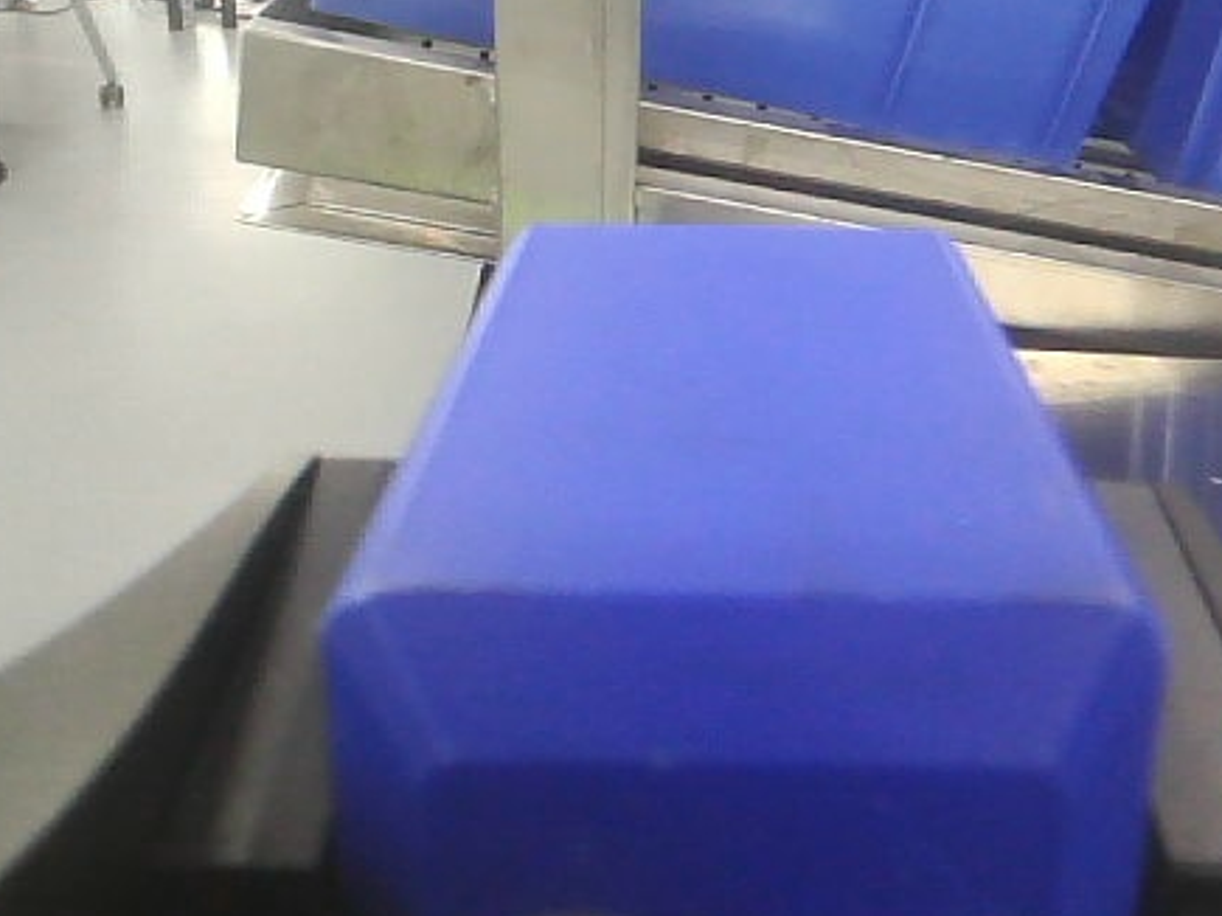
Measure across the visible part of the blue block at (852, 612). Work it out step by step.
True size ≈ 4.2 cm
Edge pixels: (327, 612), (1153, 612)
Size in the image = 1153 − 327 = 826 px
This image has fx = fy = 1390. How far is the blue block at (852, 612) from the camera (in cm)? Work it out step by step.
Depth = focal length × true size ÷ size in the image = 1390 × 4.2 ÷ 826 = 7.1 cm
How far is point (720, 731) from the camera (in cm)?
6.9
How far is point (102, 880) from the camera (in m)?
0.07
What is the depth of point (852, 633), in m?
0.07
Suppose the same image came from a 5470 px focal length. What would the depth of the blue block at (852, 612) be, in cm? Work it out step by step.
Depth = focal length × true size ÷ size in the image = 5470 × 4.2 ÷ 826 = 27.8 cm
